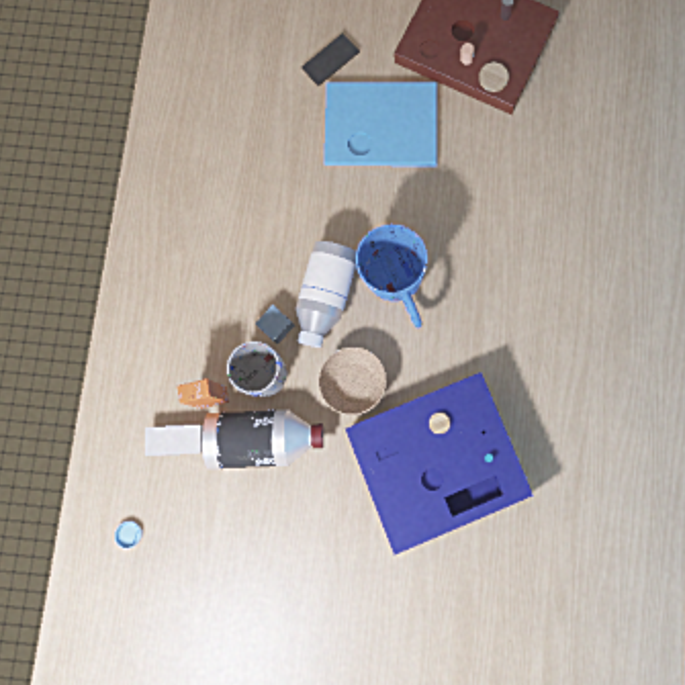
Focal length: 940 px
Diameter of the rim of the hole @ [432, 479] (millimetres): 26mm
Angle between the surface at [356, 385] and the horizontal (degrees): 0 degrees
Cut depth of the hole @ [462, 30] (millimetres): 16mm
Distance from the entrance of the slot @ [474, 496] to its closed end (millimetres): 42mm
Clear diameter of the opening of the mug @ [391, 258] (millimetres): 81mm
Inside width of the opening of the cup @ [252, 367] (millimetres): 57mm
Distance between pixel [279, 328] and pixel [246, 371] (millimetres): 72mm
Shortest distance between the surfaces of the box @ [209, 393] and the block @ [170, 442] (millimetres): 22mm
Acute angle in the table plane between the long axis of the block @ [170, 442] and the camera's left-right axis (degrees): 2 degrees
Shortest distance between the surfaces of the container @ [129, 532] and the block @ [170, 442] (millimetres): 80mm
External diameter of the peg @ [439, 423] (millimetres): 24mm
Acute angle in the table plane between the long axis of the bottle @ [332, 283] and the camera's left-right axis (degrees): 75 degrees
